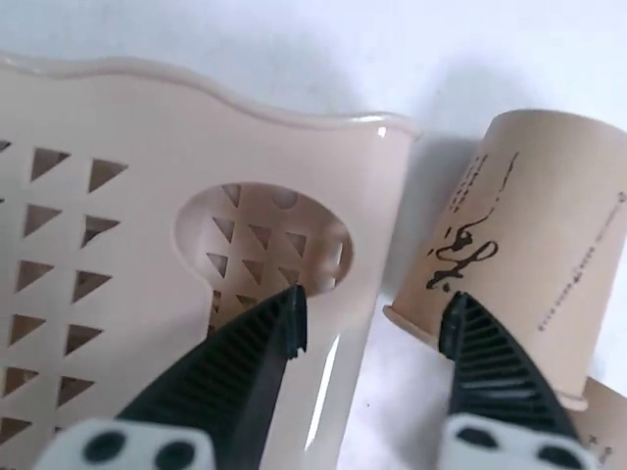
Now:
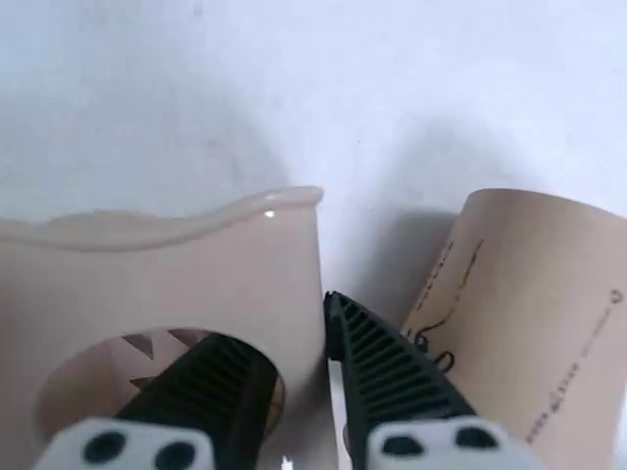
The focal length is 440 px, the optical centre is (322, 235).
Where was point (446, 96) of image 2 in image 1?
[534, 49]
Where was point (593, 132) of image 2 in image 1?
out of view
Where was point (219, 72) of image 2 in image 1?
[330, 12]
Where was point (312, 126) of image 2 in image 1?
[409, 69]
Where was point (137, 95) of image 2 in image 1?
[254, 29]
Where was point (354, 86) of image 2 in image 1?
[451, 34]
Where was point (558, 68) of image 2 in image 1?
out of view
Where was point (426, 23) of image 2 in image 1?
out of view
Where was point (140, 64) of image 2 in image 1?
out of view
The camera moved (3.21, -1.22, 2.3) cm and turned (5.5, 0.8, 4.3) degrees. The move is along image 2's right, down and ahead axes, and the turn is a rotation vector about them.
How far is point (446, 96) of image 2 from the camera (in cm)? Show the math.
Same point in image 1: (534, 49)
Lens distortion: small
Corrected for the turn = (534, 49) rotated by (-5.5, -0.8, -4.3) degrees = (507, 84)
Parallax in x = 507 - 446 = 61 px
Pixels from centre = 507 - 322 = 185 px
Depth = (focal length * move right - pixels from centre * move ahead) / parallax = (440 * 3.21 - 185 * 2.3) / 61 = (1412.4 - 425.5) / 61 = 986.9 / 61 = 16.2 cm
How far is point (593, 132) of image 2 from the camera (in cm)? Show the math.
Same point in image 1: out of view, so can't triangulate
Depth by eye ~ 16.7 cm
